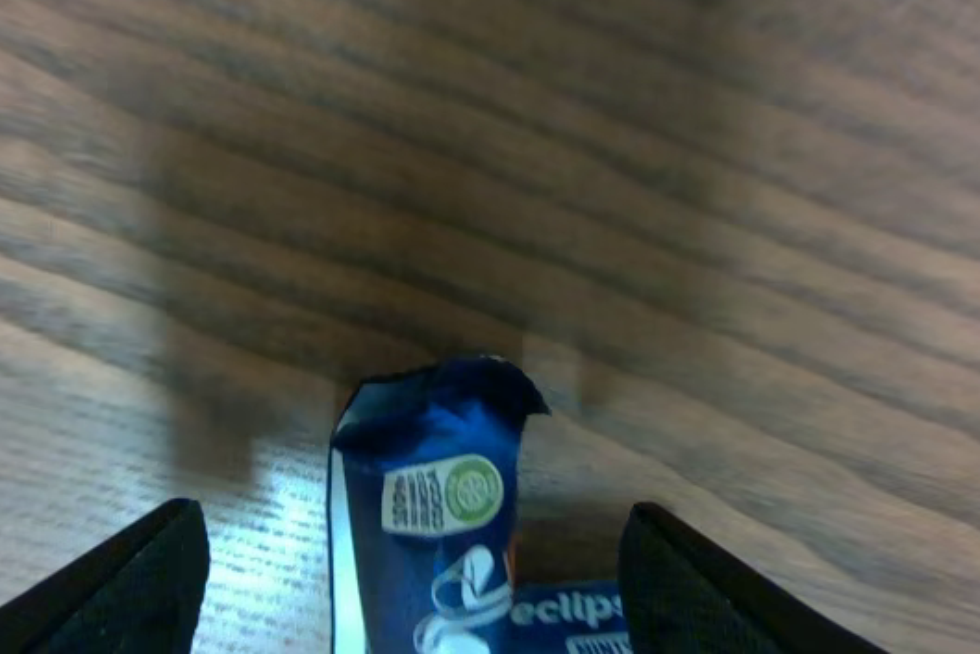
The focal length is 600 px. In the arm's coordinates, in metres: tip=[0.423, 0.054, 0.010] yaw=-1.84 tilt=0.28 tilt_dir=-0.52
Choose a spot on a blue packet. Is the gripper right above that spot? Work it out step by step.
Blue packet: at (430, 423)
Spot straight below the gripper: (402, 533)
Error right in the picture ≈ 0.004 m
Error up in the picture ≈ 0.020 m
Picture right, in the arm's axes = (cos(yaw), sin(yaw)) = (cos(-1.84), sin(-1.84)) = (-0.266, -0.964)
Picture up, in the arm's axes = (-sin(yaw), cos(yaw)) = (0.964, -0.266)
Move = error right × picture right + error up × picture up = 0.004 × (-0.266, -0.964) + 0.020 × (0.964, -0.266) = (0.018, -0.009) m
Goal = tip + move = (0.423, 0.054) + (0.018, -0.009) = (0.441, 0.045) m
Length of the move = √(0.018² + (-0.009)²) = 0.02012 m
Lined up (within 0.02 m)? 0.02012 ≥ 0.02, so no
